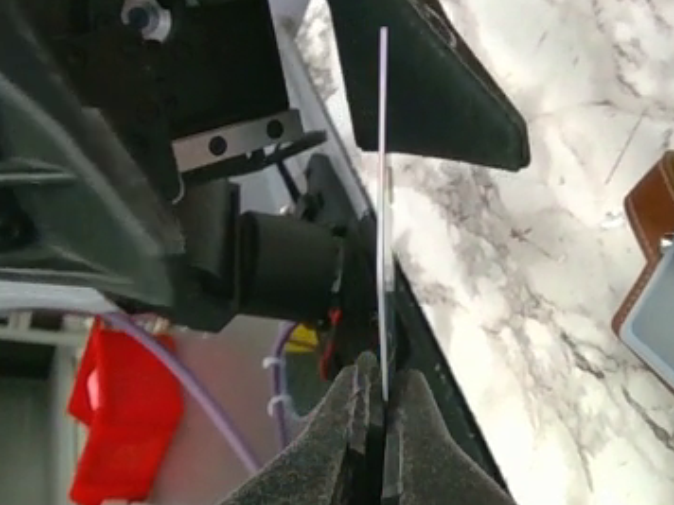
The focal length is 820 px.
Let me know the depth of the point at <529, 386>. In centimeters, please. Around 33 centimeters.
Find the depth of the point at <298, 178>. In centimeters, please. 59 centimeters from the camera.
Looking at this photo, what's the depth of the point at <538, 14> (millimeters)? Its depth is about 369 millimeters.
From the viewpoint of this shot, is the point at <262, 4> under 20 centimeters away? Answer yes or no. no
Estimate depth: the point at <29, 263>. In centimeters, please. About 20 centimeters.
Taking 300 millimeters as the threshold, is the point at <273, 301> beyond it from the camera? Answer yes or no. yes
